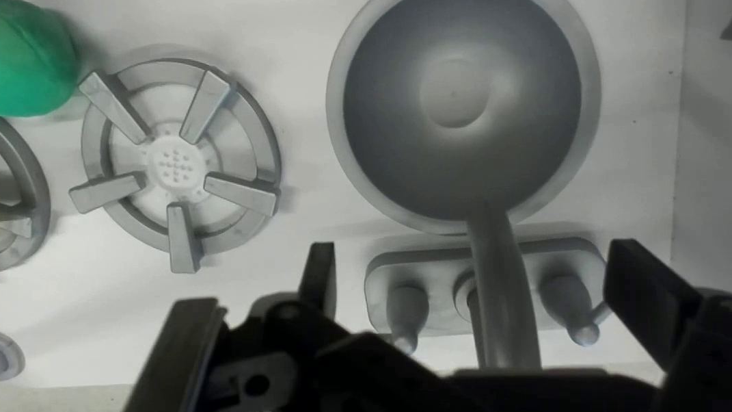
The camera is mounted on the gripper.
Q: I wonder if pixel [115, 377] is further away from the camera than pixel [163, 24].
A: yes
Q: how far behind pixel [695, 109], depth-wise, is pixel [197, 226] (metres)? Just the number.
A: 0.103
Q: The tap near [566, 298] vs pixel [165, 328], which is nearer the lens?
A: pixel [165, 328]
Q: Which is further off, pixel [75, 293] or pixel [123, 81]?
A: pixel [75, 293]
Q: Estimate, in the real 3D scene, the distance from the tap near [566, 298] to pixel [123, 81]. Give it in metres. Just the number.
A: 0.317
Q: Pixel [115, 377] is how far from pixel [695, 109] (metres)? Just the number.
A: 0.475
